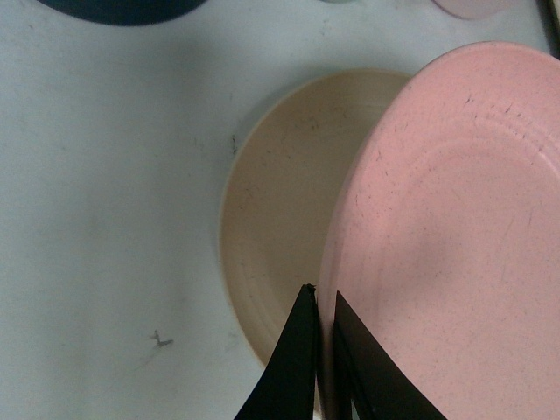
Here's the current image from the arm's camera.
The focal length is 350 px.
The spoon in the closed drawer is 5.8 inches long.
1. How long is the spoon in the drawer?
The spoon in the drawer is 5.8 inches long.
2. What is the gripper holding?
It appears to be gripping the rim of a pink plate.
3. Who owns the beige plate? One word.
Unknown
4. i need the depth for the beige plate at (289, 192)
I need it in cm.
21.1 cm.
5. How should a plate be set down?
Lower it slowly and keep it level so it doesn't knock against anything.
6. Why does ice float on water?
Ice floats because it is less dense than liquid water.
7. For this image, determine the depth of the surface at (185, 159). I need it in cm.
20.6 cm.
